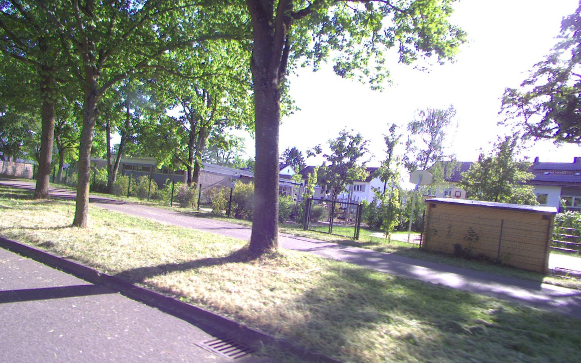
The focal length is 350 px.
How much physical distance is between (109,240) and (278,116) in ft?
14.7

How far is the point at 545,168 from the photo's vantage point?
43.4 m

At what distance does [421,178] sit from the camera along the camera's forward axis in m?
17.9

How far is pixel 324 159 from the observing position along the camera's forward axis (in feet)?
138

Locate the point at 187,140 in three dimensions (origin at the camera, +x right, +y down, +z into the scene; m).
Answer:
(-7.04, -2.69, 24.71)

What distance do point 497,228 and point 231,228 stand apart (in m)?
9.62

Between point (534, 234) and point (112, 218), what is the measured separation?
557 inches

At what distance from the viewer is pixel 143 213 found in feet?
51.4

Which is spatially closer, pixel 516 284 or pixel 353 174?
pixel 516 284

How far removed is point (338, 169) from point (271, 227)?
38.1m

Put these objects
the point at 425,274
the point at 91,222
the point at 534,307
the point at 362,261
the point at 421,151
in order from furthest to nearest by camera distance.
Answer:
the point at 421,151 → the point at 91,222 → the point at 362,261 → the point at 425,274 → the point at 534,307

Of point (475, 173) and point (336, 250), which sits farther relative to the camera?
point (475, 173)

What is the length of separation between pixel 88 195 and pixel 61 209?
4.95m

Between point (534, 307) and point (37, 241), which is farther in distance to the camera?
point (37, 241)

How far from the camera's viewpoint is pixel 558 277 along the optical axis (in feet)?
33.8

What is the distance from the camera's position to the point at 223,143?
25.3 metres

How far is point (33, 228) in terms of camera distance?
8.35 metres

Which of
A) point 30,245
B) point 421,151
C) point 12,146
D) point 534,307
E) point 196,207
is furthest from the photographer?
point 12,146

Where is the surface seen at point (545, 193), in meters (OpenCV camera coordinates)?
(29.29, 1.31, 40.53)

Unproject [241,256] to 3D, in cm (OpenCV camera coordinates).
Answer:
(-99, 145, 702)

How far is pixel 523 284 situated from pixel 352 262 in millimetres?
4209

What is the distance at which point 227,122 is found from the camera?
25033mm

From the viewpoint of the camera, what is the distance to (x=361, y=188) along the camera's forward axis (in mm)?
59579
